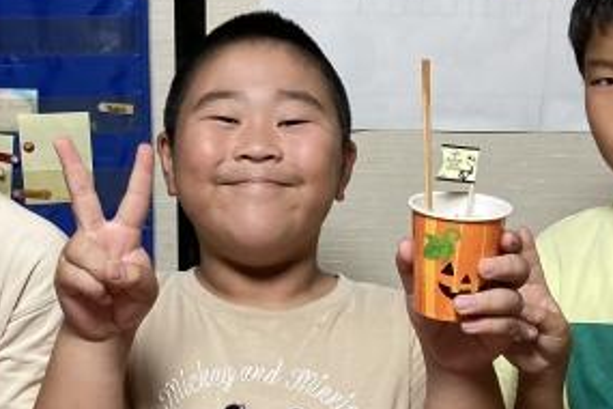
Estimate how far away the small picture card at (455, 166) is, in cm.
120.8
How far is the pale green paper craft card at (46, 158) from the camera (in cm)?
208.0
